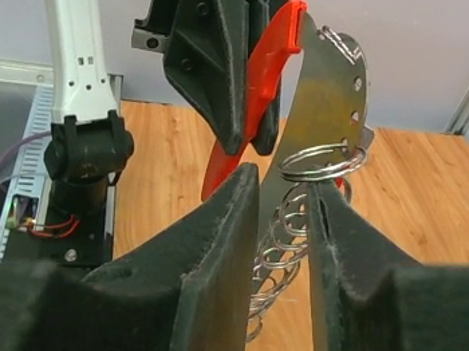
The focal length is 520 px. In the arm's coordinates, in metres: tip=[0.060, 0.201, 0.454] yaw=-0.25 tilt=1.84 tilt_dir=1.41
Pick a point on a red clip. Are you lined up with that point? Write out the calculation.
Red clip: at (279, 42)
Where the gripper would land if lowered straight down: below the image
Error right in the image ~ -0.005 m
Error up in the image ~ 0.066 m
Image right, in the arm's axes = (cos(yaw), sin(yaw)) = (cos(-0.25), sin(-0.25)) = (0.969, -0.247)
Image up, in the arm's axes = (-sin(yaw), cos(yaw)) = (0.247, 0.969)
Move = error right * image right + error up * image up = -0.005 * (0.969, -0.247) + 0.066 * (0.247, 0.969) = (0.011, 0.065) m
New position = tip + move = (0.060, 0.201) + (0.011, 0.065) = (0.071, 0.266) m
Length of the move = sqrt(0.011**2 + 0.065**2) = 0.066 m
Lined up (within 0.02 m)? 0.066 >= 0.02, so no
